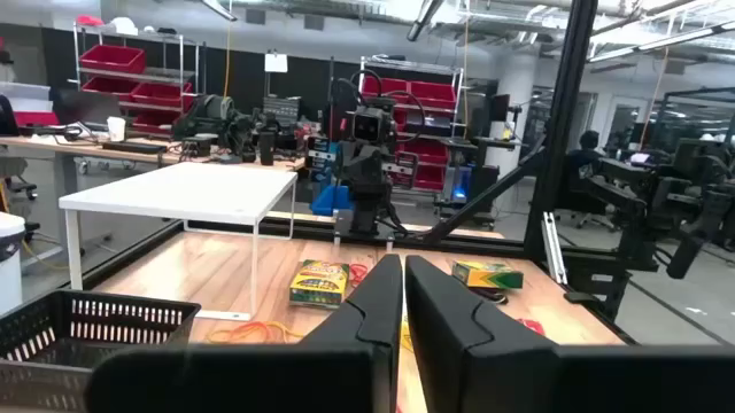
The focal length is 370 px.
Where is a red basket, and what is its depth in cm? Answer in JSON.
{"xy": [106, 57], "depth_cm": 346.2}
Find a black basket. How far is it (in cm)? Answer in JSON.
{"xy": [62, 332], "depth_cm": 38.1}
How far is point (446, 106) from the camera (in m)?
3.819
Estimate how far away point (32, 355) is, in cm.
35.2
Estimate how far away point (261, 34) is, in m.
3.950
